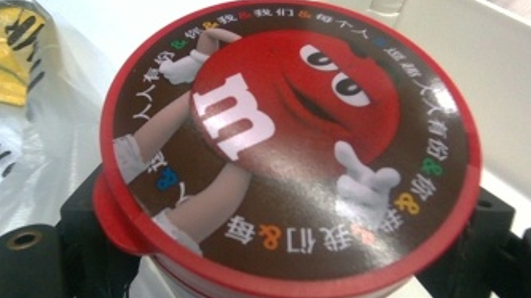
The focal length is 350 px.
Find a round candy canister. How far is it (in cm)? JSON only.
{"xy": [289, 182], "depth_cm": 6.1}
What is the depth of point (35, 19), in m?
0.24
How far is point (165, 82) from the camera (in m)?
0.07
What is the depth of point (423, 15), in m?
0.21
